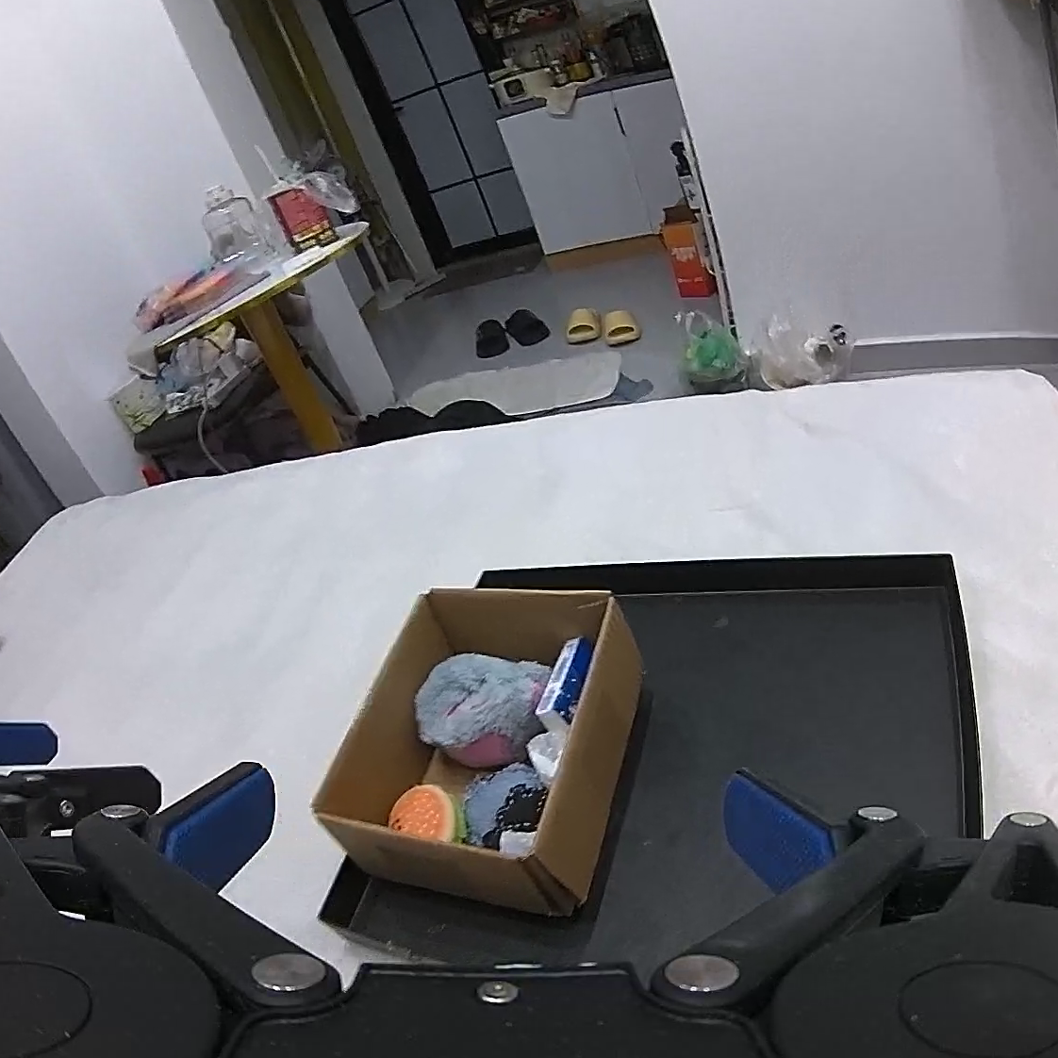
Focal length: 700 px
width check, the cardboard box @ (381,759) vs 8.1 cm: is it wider Yes.
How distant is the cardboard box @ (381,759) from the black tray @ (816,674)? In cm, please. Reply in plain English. It's about 31.8 cm.
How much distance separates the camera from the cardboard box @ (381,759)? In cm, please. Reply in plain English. I'd say 47.8 cm.
